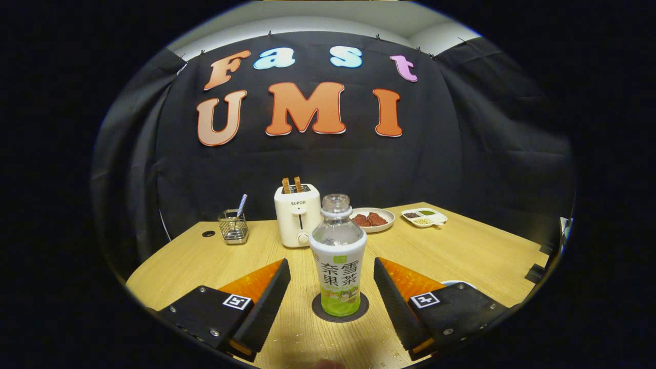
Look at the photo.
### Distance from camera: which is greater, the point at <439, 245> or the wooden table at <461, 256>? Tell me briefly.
The point at <439, 245>.

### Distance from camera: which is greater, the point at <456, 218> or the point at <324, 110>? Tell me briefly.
The point at <324, 110>.

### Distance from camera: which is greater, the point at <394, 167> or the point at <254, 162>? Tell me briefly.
The point at <394, 167>.

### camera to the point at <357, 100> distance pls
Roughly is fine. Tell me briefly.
It's 66 cm away.

